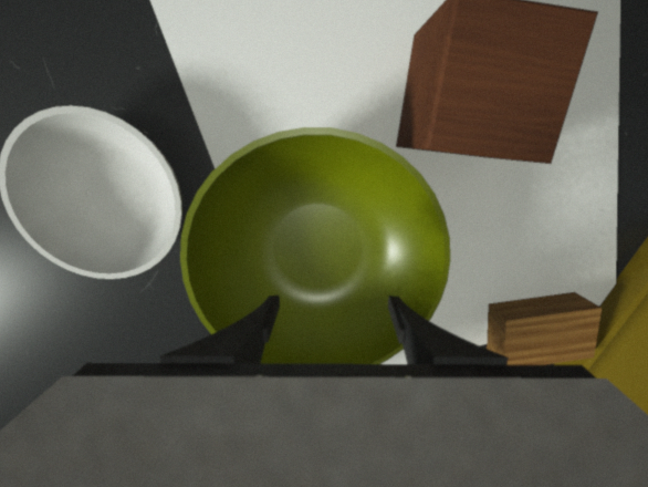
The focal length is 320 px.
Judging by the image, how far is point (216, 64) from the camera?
6.71 inches

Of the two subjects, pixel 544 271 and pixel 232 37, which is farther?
pixel 544 271

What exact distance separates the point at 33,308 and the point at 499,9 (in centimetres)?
29.6

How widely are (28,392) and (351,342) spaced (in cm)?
23.2

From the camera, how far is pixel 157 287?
0.685ft

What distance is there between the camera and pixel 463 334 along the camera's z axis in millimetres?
223

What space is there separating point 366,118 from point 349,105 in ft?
0.038

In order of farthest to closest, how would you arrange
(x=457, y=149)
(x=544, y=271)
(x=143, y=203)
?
(x=544, y=271)
(x=143, y=203)
(x=457, y=149)

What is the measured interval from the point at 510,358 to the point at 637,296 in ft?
0.292

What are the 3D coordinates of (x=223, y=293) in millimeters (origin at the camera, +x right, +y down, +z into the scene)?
(-56, 29, 184)

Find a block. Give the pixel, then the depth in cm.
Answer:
(493, 76), 12.4 cm

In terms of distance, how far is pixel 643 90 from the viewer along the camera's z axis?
0.179 m

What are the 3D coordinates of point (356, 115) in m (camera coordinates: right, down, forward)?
(0.018, -0.070, 0.179)

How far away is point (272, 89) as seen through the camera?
0.572 ft

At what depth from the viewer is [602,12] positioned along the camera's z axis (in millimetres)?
166

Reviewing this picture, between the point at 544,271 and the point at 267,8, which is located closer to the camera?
the point at 267,8

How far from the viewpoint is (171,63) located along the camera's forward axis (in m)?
0.171

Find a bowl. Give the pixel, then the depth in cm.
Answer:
[316,245], 19.7 cm

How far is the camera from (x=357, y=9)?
0.164m
